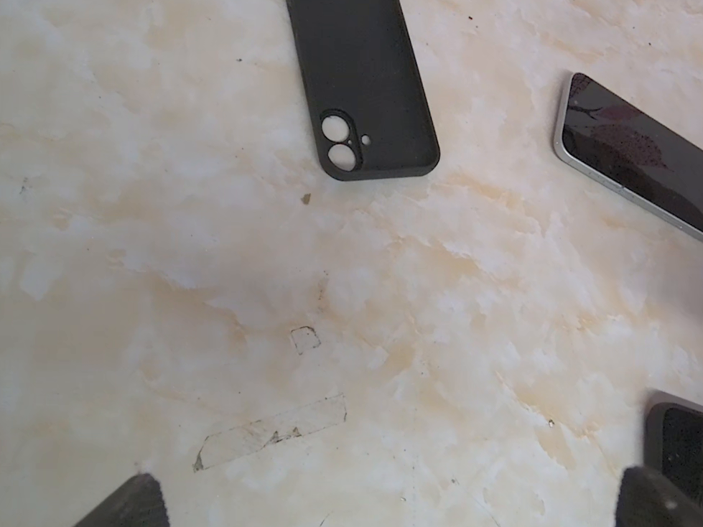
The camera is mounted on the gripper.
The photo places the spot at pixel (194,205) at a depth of 24.4 cm.
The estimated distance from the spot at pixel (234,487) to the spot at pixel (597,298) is 23.0 cm.
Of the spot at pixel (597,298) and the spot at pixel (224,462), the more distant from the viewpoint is the spot at pixel (597,298).
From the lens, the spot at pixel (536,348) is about 27.4 cm away.
